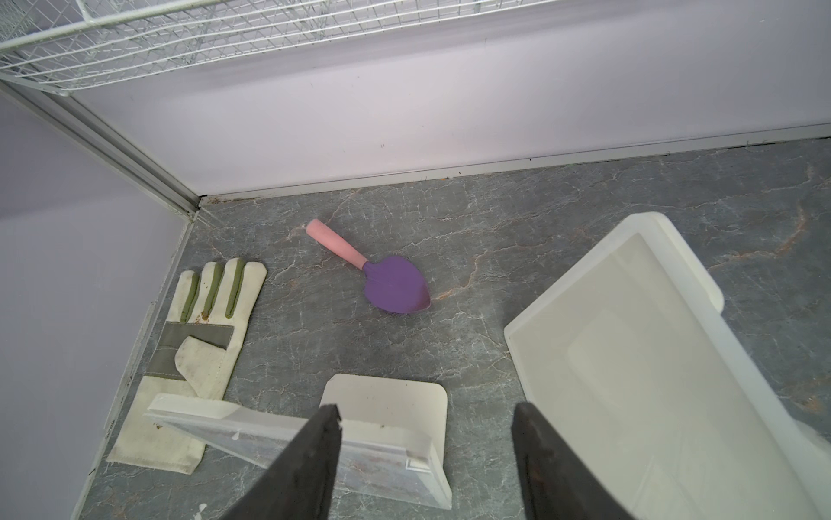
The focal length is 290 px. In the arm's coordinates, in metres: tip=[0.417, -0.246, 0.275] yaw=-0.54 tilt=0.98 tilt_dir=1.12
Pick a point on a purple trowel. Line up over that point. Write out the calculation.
Purple trowel: at (396, 289)
Where the gripper would land: (450, 427)
Gap right in the image ≈ -0.063 m
Gap up in the image ≈ 0.152 m
Image right, in the arm's axes = (cos(yaw), sin(yaw)) = (cos(-0.54), sin(-0.54)) = (0.858, -0.514)
Image up, in the arm's axes = (-sin(yaw), cos(yaw)) = (0.514, 0.858)
Move = gap right * image right + gap up * image up = -0.063 * (0.858, -0.514) + 0.152 * (0.514, 0.858) = (0.024, 0.163) m
Target = tip + move = (0.417, -0.246) + (0.024, 0.163) = (0.441, -0.083) m
Length of the move = sqrt(0.024^2 + 0.163^2) = 0.165 m
Lined up before moving (within 0.02 m)? 0.165 >= 0.02, so no
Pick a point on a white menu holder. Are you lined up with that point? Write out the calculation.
White menu holder: at (394, 412)
Where the gripper would land: (450, 427)
Gap right in the image ≈ -0.063 m
Gap up in the image ≈ 0.014 m
Image right, in the arm's axes = (cos(yaw), sin(yaw)) = (cos(-0.54), sin(-0.54)) = (0.858, -0.514)
Image up, in the arm's axes = (-sin(yaw), cos(yaw)) = (0.514, 0.858)
Move = gap right * image right + gap up * image up = -0.063 * (0.858, -0.514) + 0.014 * (0.514, 0.858) = (-0.047, 0.044) m
Target = tip + move = (0.417, -0.246) + (-0.047, 0.044) = (0.370, -0.202) m
Length of the move = sqrt((-0.047)^2 + 0.044^2) = 0.064 m
Lined up (within 0.02 m)? 0.064 >= 0.02, so no
